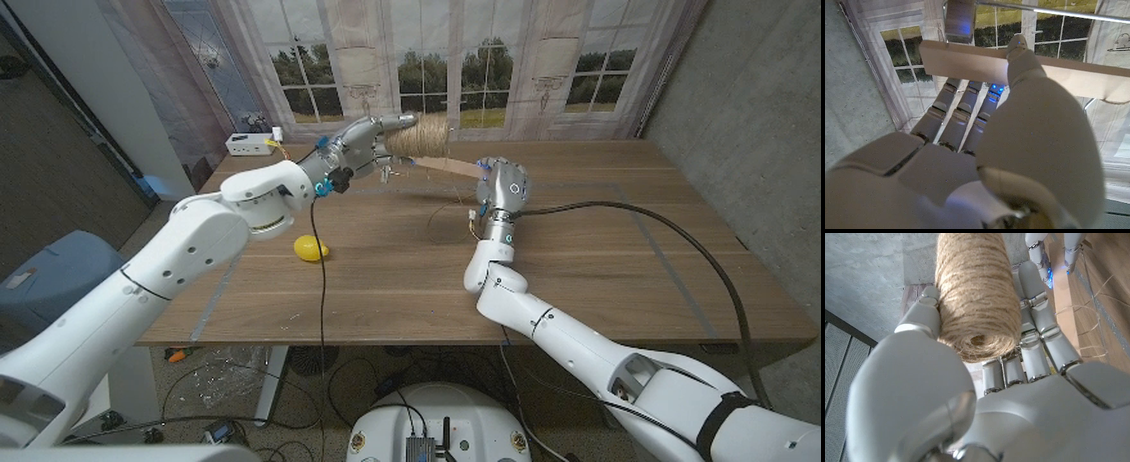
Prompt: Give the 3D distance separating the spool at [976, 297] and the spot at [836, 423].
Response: 1.495 m

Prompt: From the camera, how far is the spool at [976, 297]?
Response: 0.084 m

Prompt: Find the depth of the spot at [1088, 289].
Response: 0.412 m

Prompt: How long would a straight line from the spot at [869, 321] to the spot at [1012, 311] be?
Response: 1.574 m

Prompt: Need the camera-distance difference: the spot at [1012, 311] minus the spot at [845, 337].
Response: -1.178 m

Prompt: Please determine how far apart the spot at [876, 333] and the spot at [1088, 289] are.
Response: 1.680 m

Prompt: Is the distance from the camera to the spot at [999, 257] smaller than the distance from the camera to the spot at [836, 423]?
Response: yes

